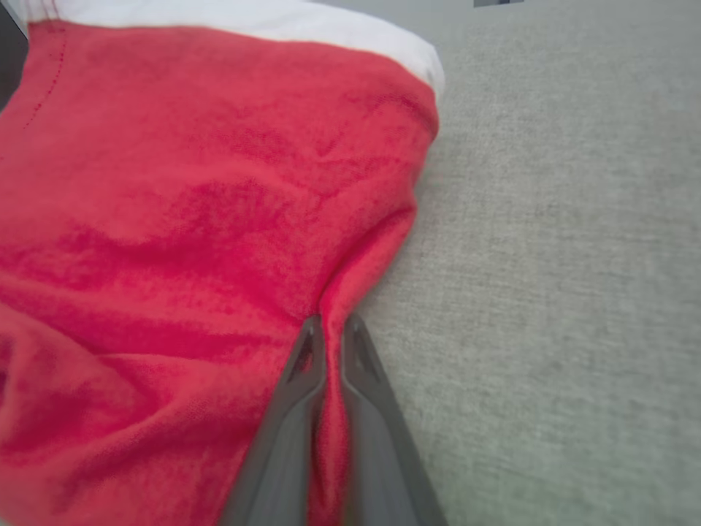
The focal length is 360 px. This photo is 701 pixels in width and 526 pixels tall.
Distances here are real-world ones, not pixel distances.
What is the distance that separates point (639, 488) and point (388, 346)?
5.9cm

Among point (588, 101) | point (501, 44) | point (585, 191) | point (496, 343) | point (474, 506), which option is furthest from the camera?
point (501, 44)

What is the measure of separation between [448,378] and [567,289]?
40 millimetres

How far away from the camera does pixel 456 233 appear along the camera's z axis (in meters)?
0.119

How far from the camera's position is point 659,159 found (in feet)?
0.405

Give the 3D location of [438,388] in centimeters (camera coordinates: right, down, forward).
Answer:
(2.2, 3.1, 8.9)

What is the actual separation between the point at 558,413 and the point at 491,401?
0.014 meters

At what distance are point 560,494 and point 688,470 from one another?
2.5 cm

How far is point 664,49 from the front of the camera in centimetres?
17.0

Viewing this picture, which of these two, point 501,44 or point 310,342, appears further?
point 501,44

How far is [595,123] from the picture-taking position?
0.465 feet

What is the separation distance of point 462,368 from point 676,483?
0.046 metres

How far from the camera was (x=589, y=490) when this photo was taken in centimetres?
7.1

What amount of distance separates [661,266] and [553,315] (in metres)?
0.033

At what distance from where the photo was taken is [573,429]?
0.078 metres

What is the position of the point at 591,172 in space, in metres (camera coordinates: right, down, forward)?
(0.079, -0.030, 0.125)

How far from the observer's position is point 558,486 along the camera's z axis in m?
0.072

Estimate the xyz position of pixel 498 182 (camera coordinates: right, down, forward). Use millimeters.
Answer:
(51, -28, 130)

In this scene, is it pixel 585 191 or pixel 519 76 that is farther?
pixel 519 76

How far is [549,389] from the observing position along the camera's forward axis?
0.084m

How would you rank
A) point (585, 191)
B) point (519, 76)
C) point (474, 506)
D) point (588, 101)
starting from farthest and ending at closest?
point (519, 76) > point (588, 101) > point (585, 191) > point (474, 506)

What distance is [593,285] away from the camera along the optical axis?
9.8 centimetres

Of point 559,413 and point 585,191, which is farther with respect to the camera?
point 585,191
